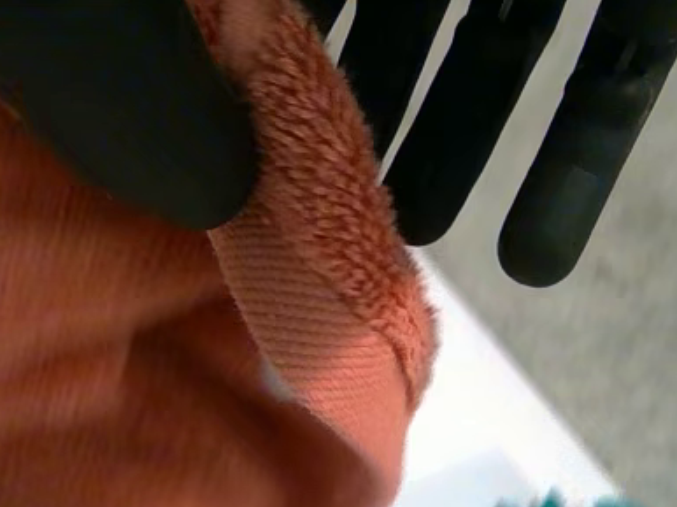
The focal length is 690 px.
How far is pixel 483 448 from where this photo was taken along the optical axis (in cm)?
41.6

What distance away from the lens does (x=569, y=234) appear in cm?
12.7

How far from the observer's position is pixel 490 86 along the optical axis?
14.1 cm

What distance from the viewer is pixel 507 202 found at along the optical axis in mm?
579

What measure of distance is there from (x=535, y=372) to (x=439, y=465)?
0.897ft

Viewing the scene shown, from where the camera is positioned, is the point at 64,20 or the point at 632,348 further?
the point at 632,348

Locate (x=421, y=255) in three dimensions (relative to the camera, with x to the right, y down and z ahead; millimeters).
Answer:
(72, 2, 606)

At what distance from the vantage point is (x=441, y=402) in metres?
0.411

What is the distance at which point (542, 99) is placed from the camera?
55.8cm

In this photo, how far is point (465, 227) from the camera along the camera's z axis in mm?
595

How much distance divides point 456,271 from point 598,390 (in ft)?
0.511

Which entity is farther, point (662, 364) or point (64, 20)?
point (662, 364)

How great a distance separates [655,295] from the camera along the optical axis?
1.834ft

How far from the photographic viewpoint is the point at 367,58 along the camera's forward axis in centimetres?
14.3

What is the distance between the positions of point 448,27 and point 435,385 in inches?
12.13

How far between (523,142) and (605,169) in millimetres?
459

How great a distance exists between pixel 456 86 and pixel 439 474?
9.95 inches

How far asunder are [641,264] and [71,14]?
22.09 inches

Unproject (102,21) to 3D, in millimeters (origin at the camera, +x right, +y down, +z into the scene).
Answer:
(-23, -23, 67)

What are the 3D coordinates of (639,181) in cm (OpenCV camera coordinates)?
(23.6, -5.6, 54.7)
